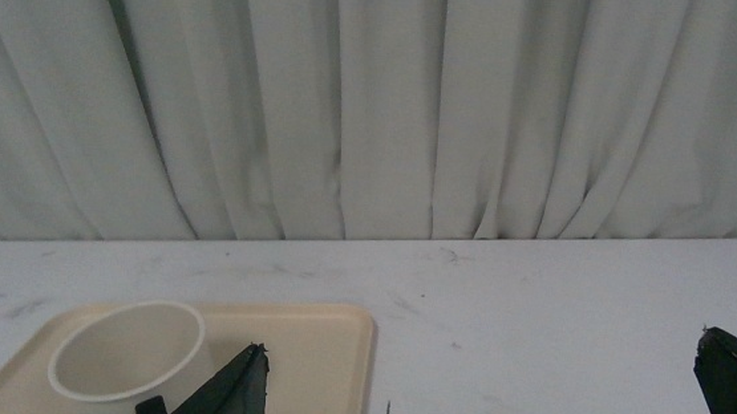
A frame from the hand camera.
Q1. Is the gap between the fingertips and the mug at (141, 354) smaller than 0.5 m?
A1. Yes.

